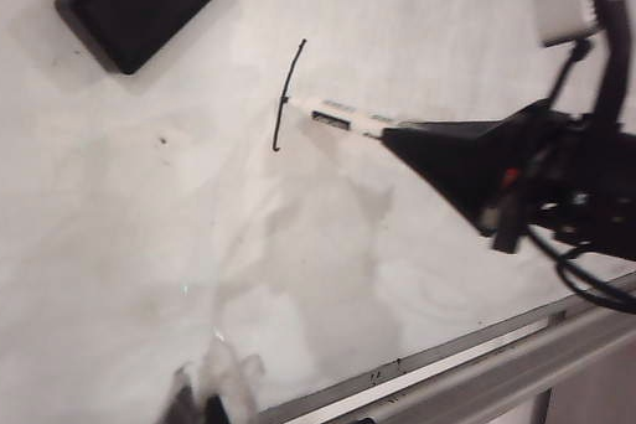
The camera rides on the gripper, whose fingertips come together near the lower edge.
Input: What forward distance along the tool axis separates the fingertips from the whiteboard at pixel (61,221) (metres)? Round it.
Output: To be level with the whiteboard at pixel (61,221), the gripper must still advance 0.21 metres.
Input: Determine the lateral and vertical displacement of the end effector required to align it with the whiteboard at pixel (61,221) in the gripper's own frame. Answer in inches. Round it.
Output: The alignment correction needed for the whiteboard at pixel (61,221) in the end effector's frame is 4 inches to the left and 4 inches down.
